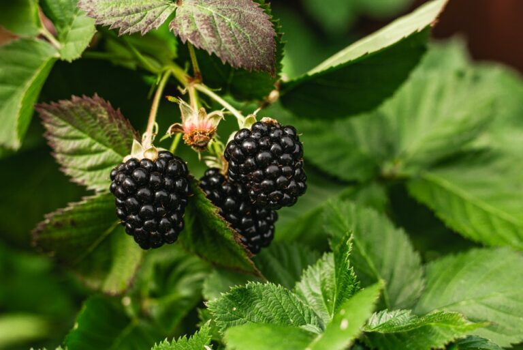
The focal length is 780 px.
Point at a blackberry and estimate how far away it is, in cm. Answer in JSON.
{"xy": [151, 198], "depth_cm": 20.8}
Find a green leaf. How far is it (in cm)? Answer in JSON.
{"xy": [262, 307], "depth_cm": 20.8}
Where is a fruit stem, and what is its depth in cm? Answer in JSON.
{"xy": [154, 110], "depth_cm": 22.4}
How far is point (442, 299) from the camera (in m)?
0.237
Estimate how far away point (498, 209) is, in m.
0.283
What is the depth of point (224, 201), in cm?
22.3
